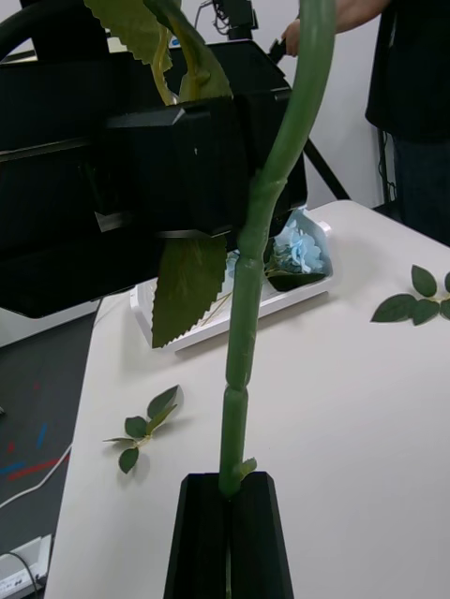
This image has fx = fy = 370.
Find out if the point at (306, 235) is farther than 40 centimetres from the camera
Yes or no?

Yes.

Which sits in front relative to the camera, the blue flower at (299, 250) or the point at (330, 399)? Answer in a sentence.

The point at (330, 399) sits closer.

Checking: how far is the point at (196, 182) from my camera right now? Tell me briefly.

7.8 centimetres, roughly.

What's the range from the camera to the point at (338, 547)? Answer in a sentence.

The depth is 34.5 centimetres.

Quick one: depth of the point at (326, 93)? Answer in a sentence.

That's 198.5 centimetres.

